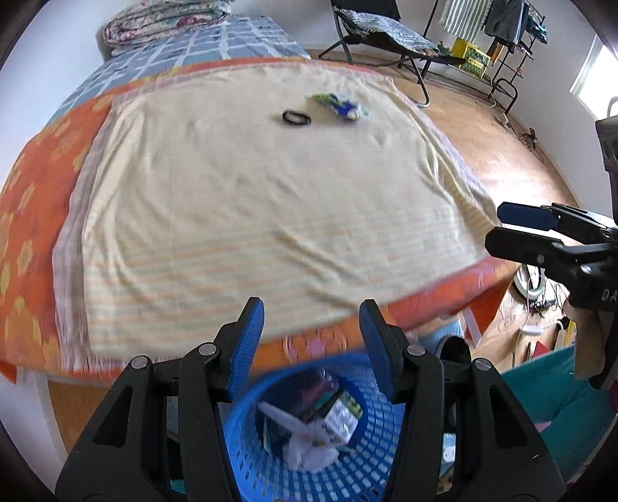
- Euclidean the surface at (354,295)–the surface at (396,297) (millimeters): 44
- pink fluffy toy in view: false
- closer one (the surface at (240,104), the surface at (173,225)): surface at (173,225)
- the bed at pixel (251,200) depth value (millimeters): 232
